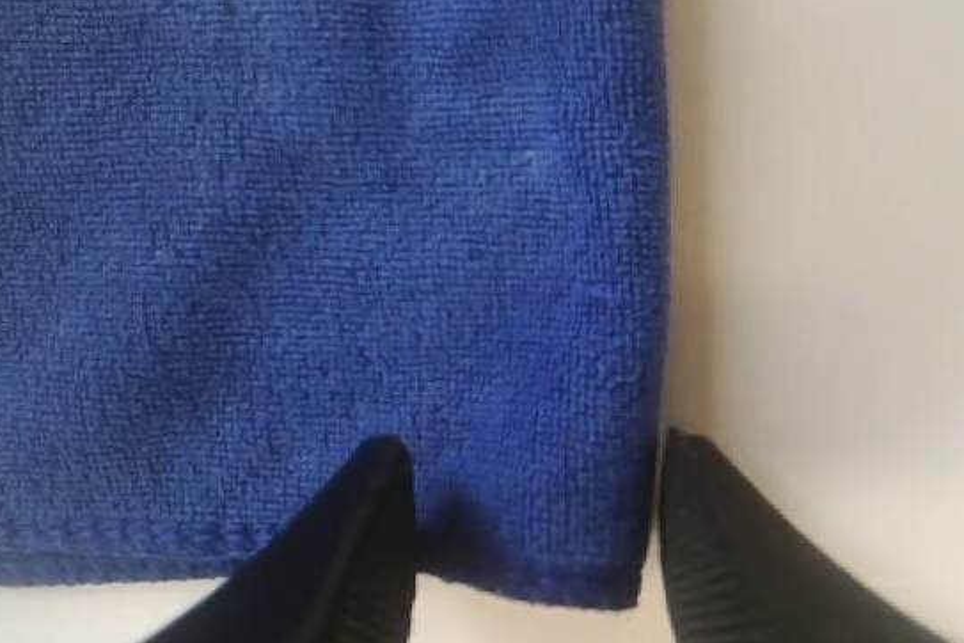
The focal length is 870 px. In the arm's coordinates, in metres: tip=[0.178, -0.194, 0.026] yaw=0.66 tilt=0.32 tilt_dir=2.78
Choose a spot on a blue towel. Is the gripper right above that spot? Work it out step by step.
Blue towel: pixel (311, 144)
Spot straight below the gripper: (536, 499)
Offset right in the picture: about -0.035 m
Offset up in the picture: about 0.048 m
Picture right, in the arm's axes = (cos(yaw), sin(yaw)) = (cos(0.66), sin(0.66)) = (0.790, 0.613)
Picture up, in the arm's axes = (-sin(yaw), cos(yaw)) = (-0.613, 0.790)
Move = offset right * picture right + offset up * picture up = -0.035 * (0.790, 0.613) + 0.048 * (-0.613, 0.790) = (-0.057, 0.016) m
New position = tip + move = (0.178, -0.194) + (-0.057, 0.016) = (0.121, -0.178) m
Distance to move = sqrt((-0.057)^2 + 0.016^2) = 0.059 m
Lined up (within 0.02 m)? 0.059 >= 0.02, so no
